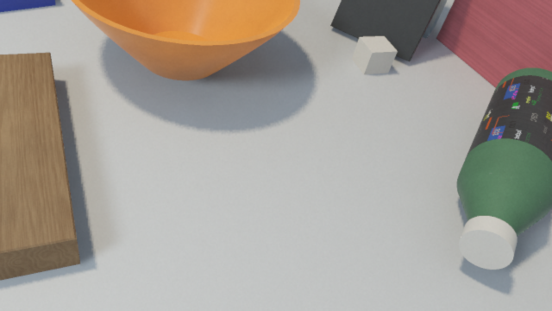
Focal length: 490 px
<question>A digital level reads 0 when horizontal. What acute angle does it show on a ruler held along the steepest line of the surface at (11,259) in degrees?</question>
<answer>90 degrees</answer>
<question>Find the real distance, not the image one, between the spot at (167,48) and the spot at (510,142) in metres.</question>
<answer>0.231 m</answer>
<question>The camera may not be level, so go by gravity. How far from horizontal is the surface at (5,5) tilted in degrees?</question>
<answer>90 degrees</answer>
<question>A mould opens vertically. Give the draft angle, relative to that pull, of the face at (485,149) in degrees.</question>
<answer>37 degrees</answer>
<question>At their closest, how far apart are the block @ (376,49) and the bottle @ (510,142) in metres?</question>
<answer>0.090 m</answer>
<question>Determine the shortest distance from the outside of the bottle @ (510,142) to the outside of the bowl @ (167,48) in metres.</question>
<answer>0.155 m</answer>
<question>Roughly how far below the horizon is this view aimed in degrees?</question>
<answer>43 degrees</answer>
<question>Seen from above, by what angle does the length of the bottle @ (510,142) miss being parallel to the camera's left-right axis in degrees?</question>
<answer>60 degrees</answer>
